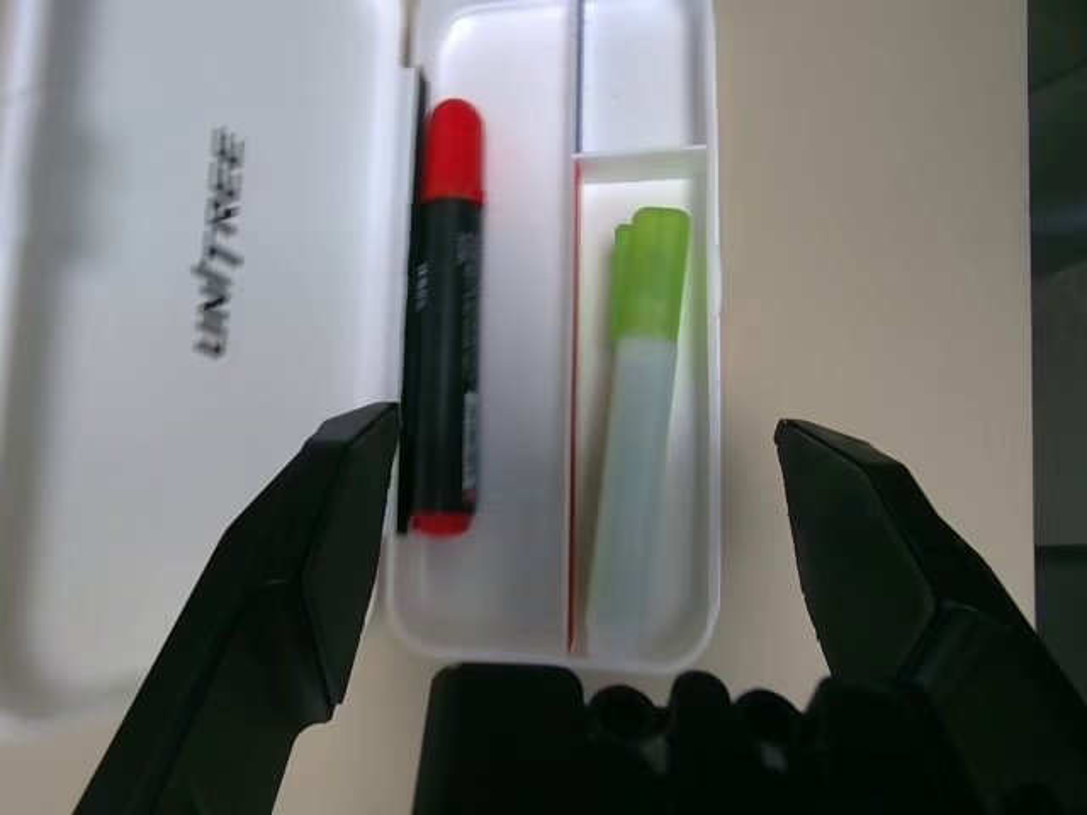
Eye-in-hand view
Input: Does the marker located at (447,275) fit in 2 inches of space side to side? (Y/N)
Output: Y.
Input: Could you tell me how long the marker located at (447,275) is in the real world (inches)? Number only.
Output: 4.8
Input: Which of the white lid located at (141,440) and the marker located at (447,275) is the camera farther from?
Output: marker
